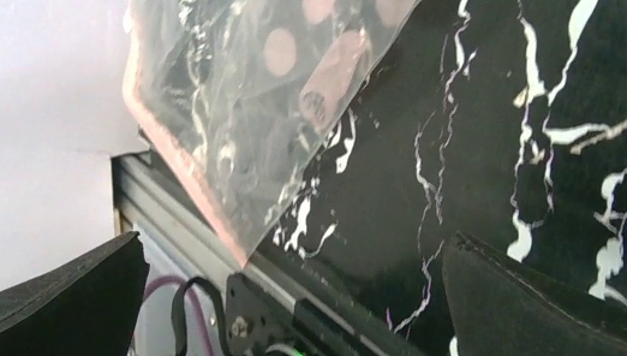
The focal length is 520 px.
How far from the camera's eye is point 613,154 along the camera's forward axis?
0.593 ft

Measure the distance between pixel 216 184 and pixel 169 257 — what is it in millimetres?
140

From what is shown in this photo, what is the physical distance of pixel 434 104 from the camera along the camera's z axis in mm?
234

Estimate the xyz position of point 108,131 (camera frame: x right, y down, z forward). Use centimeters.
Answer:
(-20.9, -4.7, 52.5)

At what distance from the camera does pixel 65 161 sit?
1.671 feet

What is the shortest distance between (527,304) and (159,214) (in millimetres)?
448

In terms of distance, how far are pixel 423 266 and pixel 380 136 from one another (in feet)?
0.220

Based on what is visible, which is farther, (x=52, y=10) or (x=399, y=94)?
(x=52, y=10)

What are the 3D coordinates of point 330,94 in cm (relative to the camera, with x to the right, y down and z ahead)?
(0.9, -4.5, 28.4)

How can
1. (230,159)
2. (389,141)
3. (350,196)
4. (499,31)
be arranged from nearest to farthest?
(499,31) → (389,141) → (350,196) → (230,159)

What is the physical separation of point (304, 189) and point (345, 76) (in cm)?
7.7

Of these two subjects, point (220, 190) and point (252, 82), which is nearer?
point (252, 82)

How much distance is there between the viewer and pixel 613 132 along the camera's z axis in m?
0.180

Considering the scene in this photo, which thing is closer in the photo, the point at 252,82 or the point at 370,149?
the point at 370,149

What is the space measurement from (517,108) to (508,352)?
12.6cm

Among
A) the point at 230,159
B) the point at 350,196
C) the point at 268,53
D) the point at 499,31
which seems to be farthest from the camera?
the point at 230,159

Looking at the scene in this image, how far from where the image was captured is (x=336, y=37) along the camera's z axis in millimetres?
272

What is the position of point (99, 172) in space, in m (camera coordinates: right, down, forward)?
(-0.224, -0.006, 0.538)

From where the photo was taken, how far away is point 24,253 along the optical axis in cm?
51.4

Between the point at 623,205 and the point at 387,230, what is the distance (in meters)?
0.113

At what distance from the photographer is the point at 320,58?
0.935ft

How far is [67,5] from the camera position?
45.7cm

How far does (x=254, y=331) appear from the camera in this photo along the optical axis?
380mm
